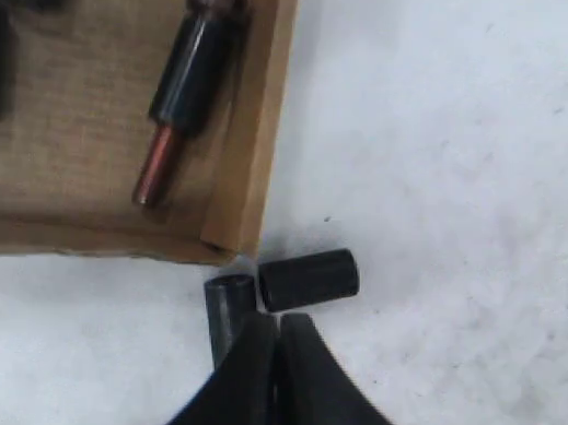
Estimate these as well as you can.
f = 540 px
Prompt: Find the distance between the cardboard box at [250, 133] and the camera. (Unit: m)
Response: Around 0.162 m.

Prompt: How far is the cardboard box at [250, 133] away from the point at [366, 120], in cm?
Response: Best guess: 6.2 cm.

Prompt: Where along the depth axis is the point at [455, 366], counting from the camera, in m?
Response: Estimated at 0.224 m.

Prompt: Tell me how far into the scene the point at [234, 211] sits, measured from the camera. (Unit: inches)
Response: About 6.5 in.

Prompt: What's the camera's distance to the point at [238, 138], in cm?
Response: The camera is 17.4 cm from the point at [238, 138].

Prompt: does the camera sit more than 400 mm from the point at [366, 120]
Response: no

